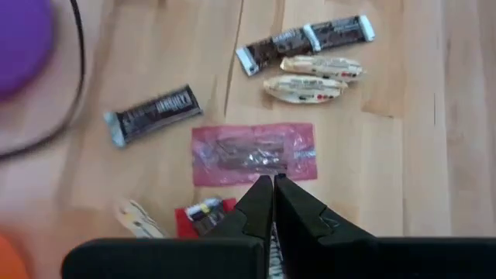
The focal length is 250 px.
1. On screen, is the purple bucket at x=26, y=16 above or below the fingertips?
Above
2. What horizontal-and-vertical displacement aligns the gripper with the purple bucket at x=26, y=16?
0.189 m left and 0.082 m up
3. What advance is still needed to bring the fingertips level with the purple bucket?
Around 0.124 m
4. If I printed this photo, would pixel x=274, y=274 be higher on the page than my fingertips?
No
